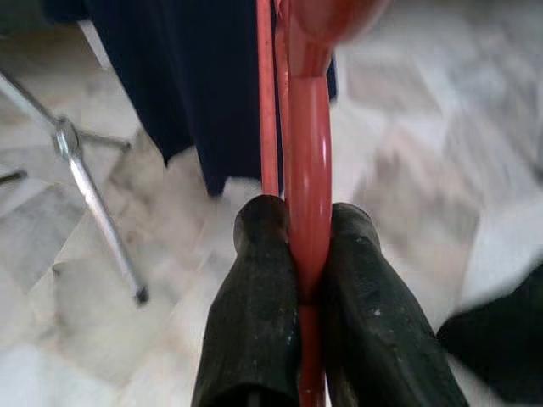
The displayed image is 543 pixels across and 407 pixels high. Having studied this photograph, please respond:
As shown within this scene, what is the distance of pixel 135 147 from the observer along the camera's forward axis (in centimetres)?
99.3

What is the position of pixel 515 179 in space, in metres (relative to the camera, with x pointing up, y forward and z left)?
(0.069, 0.957, -0.672)

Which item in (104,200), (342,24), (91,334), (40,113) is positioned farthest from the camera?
(104,200)

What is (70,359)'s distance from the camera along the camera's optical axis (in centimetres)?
72.0

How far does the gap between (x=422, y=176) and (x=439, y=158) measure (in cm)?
9.4

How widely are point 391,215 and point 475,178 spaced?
0.933 ft

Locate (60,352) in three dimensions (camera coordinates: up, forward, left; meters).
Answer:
(-0.316, 0.727, 0.457)

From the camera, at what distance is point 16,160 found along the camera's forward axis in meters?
0.969

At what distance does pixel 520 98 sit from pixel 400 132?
17.71 inches

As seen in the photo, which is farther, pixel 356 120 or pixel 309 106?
pixel 356 120

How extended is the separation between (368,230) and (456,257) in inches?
34.73

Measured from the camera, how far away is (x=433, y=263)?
833mm

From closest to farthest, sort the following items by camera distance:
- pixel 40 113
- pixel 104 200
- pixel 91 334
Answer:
pixel 40 113, pixel 91 334, pixel 104 200

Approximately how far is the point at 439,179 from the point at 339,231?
0.988 m

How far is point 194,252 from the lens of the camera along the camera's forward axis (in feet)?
2.763

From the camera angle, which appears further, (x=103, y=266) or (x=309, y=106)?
(x=103, y=266)

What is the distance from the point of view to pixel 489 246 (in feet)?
2.812

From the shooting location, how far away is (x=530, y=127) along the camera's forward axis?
105.3 centimetres

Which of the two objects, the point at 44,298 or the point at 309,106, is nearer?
the point at 309,106

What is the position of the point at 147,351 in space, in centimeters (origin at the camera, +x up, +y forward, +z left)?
(-31.5, 73.1, 27.4)

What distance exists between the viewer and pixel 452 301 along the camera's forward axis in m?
0.790

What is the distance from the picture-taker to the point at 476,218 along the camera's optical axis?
2.936 ft

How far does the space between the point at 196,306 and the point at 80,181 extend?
1.179 feet
